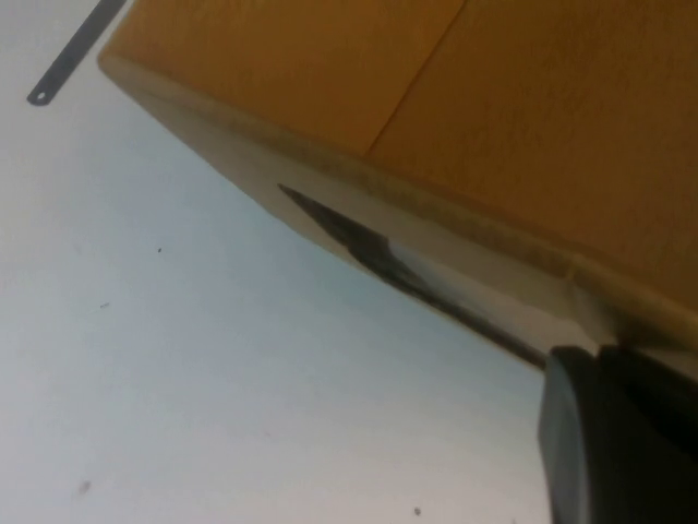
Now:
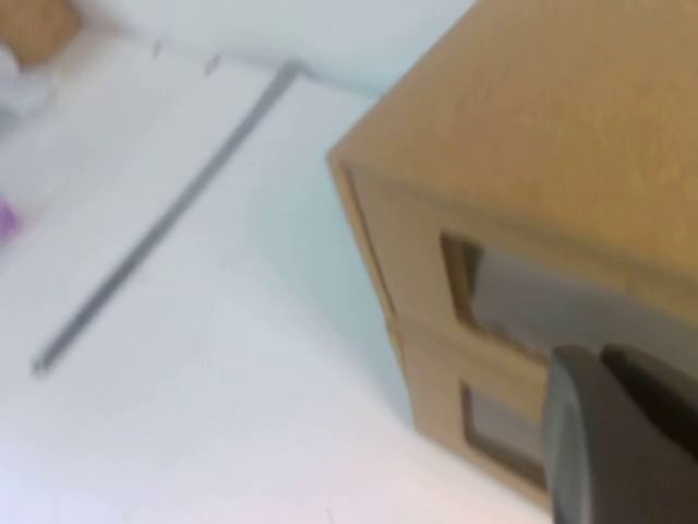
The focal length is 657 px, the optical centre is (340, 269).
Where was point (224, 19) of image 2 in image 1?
out of view
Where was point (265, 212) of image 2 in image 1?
out of view
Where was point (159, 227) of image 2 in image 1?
out of view
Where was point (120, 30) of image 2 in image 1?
out of view
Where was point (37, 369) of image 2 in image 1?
[40, 104]
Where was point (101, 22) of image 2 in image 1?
out of view
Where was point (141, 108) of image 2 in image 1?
out of view
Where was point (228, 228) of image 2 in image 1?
out of view
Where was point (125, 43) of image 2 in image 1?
out of view
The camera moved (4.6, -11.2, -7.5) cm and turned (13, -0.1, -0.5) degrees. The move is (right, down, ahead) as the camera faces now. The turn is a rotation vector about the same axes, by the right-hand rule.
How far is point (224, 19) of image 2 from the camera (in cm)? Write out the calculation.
Same point in image 1: out of view, so can't triangulate
Depth: about 88.5 cm
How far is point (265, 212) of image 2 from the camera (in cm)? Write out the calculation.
Same point in image 1: out of view, so can't triangulate
Depth: about 74.0 cm
